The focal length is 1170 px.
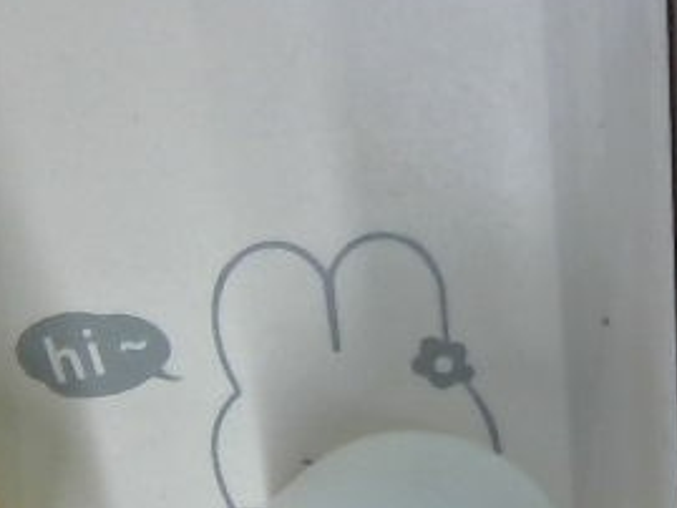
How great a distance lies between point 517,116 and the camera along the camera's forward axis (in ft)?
0.62

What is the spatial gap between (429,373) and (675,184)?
0.176 ft

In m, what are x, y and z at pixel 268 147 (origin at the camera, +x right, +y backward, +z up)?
(-0.011, -0.201, 0.018)

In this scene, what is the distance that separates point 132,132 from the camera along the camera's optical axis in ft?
0.67

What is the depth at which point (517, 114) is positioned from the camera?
0.19 meters

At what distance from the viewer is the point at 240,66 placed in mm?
199

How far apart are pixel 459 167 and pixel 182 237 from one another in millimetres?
50

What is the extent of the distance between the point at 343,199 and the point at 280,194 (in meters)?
0.01

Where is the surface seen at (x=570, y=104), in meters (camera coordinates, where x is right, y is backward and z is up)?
(0.037, -0.188, 0.024)

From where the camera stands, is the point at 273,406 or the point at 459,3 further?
the point at 273,406

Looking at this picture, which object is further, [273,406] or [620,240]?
[273,406]

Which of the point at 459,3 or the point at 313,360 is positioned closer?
the point at 459,3

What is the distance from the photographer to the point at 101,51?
0.20m

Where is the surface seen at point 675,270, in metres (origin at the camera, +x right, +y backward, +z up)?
(0.057, -0.193, -0.002)

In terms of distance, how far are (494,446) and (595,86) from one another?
0.07 meters

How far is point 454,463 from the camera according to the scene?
7.72 inches

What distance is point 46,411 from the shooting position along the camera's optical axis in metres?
0.22

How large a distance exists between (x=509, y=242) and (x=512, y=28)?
0.04m

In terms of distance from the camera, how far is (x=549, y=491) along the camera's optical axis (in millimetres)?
205

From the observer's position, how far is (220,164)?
204 mm
